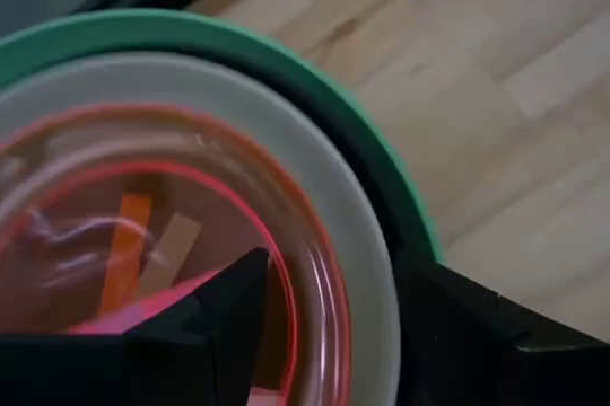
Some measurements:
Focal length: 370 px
fingers to the large green plate at (386, 179) forward along the gripper's axis:
2.5 cm.
planar fingertip move to the large green plate at (386, 179):
Right 1.8 cm, then up 2.1 cm.
